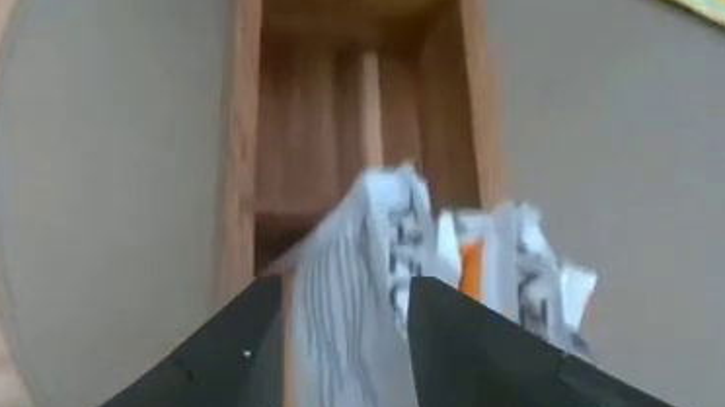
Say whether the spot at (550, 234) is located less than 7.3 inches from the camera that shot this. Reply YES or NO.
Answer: NO
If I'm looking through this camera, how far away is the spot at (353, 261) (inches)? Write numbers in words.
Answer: six inches
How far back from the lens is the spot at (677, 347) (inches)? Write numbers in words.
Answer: ten inches
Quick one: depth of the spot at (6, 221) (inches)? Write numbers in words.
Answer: seven inches
